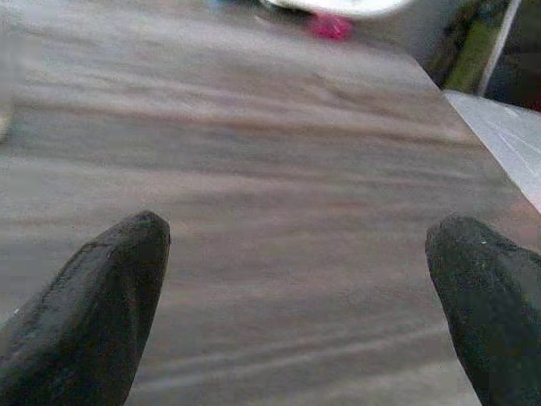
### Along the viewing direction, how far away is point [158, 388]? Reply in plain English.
Estimated at 0.105 m.

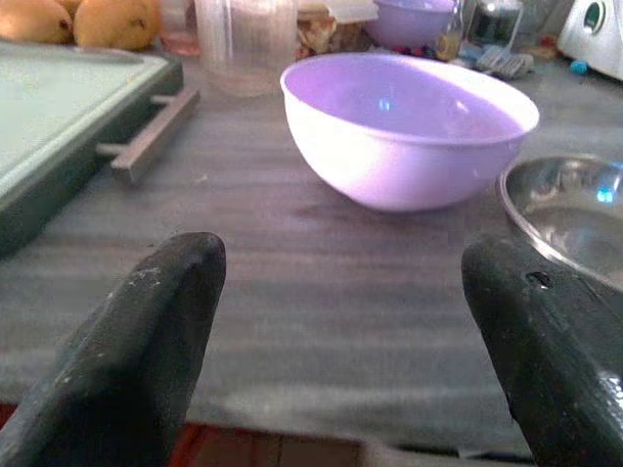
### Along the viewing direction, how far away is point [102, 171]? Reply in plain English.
Estimated at 0.250 m.

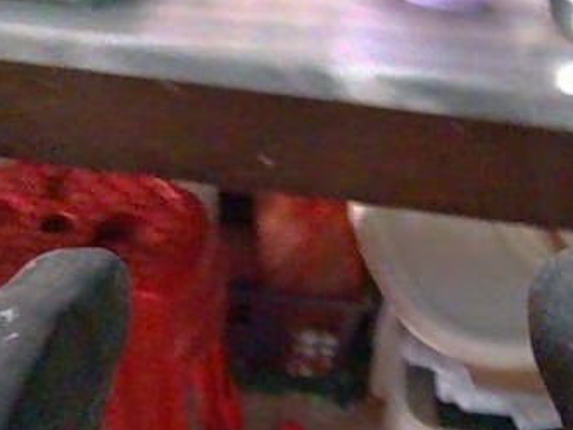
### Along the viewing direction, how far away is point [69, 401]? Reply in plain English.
Estimated at 0.074 m.

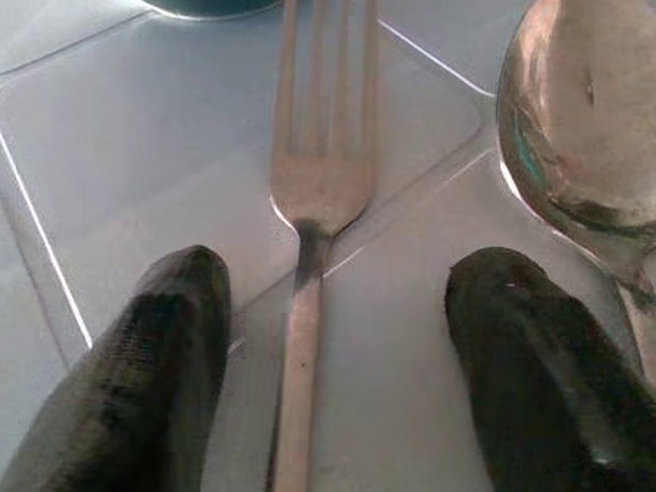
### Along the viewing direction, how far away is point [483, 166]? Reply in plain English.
Estimated at 0.129 m.

